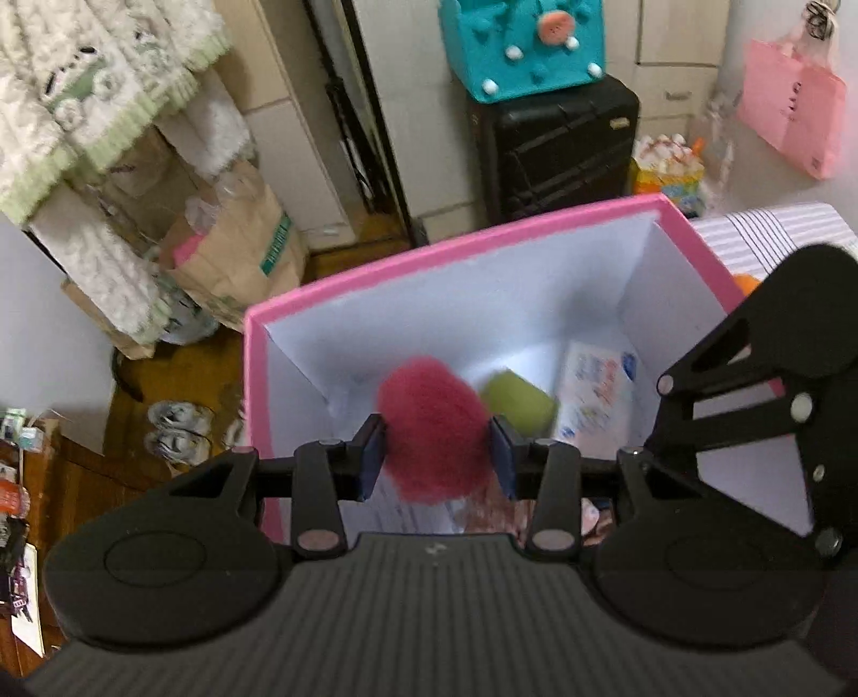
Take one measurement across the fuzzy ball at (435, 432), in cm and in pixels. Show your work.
True size ≈ 5.7 cm
Endpoints: (426, 357), (445, 502)
Size in pixels = √((445 - 426)² + (502 - 357)²) = 146 px
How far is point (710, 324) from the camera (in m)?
0.158
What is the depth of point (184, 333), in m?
0.916
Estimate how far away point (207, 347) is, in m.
1.137
